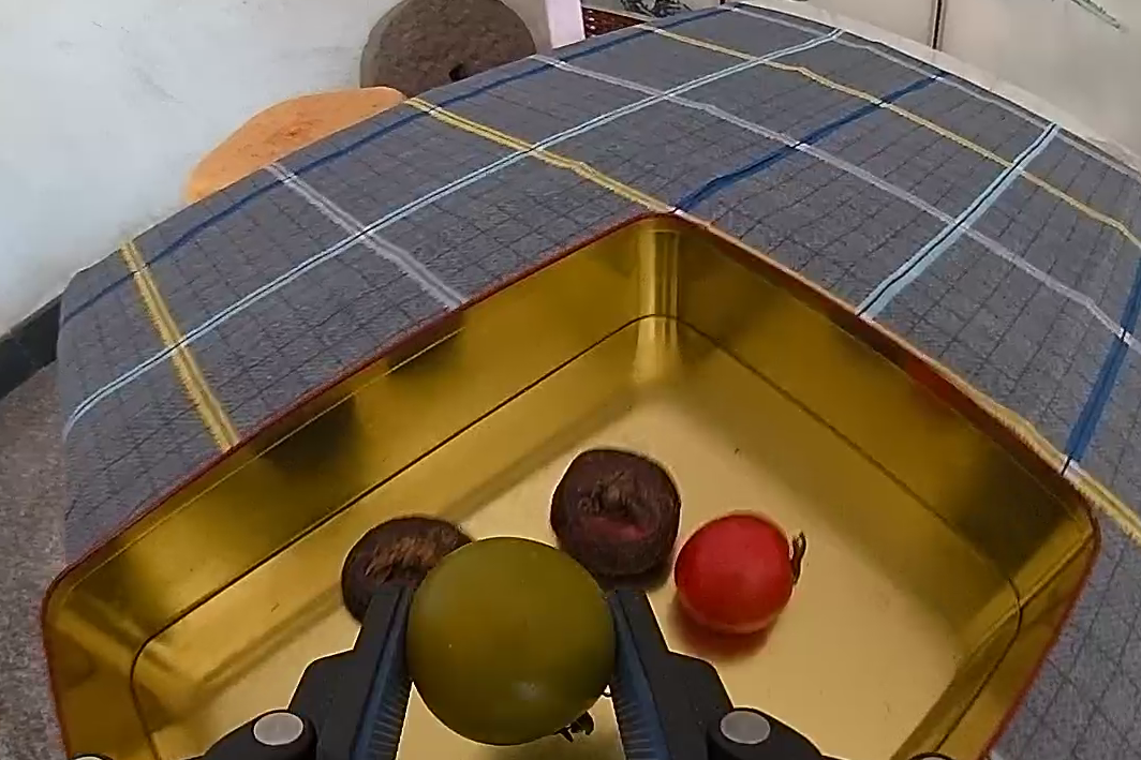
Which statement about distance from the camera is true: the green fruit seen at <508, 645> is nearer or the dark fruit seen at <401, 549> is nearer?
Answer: the green fruit is nearer
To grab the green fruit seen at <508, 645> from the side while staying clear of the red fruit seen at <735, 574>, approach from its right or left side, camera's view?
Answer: left
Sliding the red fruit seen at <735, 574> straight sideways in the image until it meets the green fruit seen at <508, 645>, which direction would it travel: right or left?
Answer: left
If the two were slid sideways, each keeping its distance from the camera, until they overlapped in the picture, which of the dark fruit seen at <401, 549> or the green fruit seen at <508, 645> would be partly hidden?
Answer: the dark fruit
